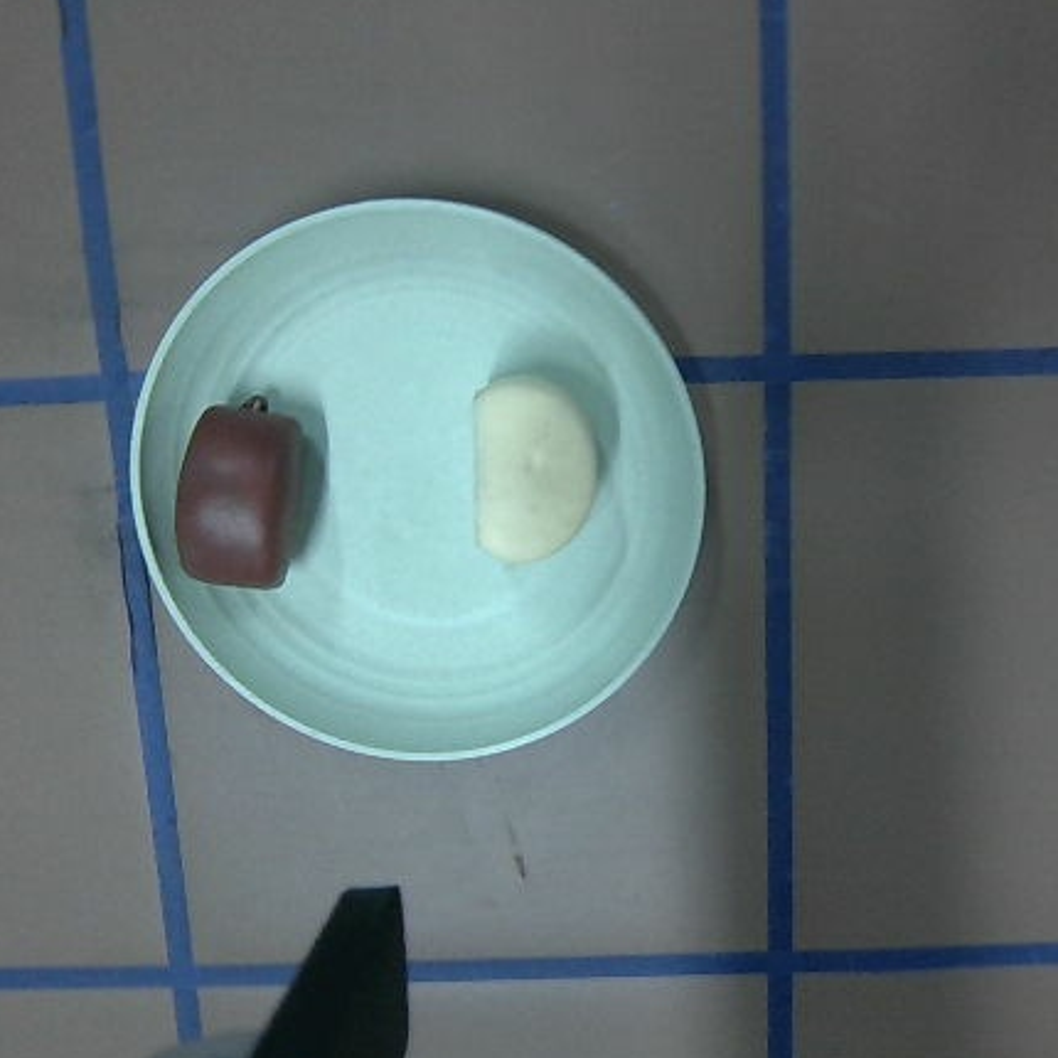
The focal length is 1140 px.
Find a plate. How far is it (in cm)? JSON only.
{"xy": [414, 731], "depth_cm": 42.5}
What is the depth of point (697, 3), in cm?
39.6
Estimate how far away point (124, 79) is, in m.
0.399
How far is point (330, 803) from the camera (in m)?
0.451
